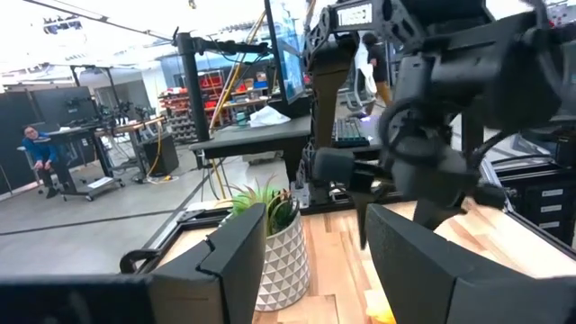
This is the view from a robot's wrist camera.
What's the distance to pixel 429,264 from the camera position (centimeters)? Around 6.6 centimeters.
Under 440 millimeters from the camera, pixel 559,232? No.
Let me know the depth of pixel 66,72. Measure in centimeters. Around 438.0 centimeters.
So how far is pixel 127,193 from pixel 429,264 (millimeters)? Around 4485 millimeters.
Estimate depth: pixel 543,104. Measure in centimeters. Around 18.9 centimeters.
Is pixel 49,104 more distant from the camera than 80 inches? Yes.
